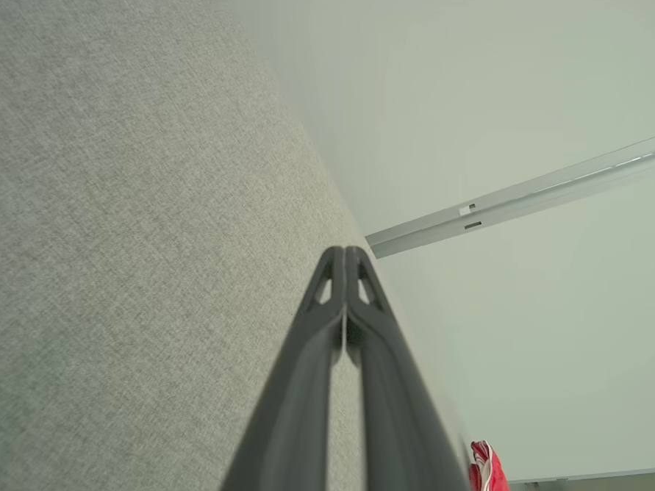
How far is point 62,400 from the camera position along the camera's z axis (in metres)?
0.129

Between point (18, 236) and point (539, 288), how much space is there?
90.7 cm

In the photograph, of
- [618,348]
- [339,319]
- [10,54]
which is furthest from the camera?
[618,348]

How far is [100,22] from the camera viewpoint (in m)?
0.188

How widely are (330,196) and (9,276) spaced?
305 millimetres

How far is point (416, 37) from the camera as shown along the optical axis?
59.2 centimetres

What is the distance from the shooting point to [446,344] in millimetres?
945

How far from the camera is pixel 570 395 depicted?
0.943m

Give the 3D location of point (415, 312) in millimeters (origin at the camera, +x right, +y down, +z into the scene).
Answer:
(226, 171, 915)

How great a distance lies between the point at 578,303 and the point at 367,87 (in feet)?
2.202

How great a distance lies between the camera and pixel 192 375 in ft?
0.575

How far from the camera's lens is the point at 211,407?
0.588ft

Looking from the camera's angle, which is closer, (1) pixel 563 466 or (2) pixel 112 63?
(2) pixel 112 63

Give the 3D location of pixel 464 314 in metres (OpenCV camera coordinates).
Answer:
(0.340, 0.169, 0.883)

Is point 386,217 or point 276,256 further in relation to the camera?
point 386,217

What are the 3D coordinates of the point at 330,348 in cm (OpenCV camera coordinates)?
(0.1, 2.1, 7.4)

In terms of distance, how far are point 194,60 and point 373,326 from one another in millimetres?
254

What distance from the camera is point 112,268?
155 millimetres

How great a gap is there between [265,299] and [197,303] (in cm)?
5.5

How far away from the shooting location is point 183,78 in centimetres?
23.3

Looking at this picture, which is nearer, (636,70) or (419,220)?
(636,70)

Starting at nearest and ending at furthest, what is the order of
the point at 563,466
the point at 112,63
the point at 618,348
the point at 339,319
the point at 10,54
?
the point at 339,319, the point at 10,54, the point at 112,63, the point at 618,348, the point at 563,466

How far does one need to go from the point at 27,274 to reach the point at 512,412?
1.194m
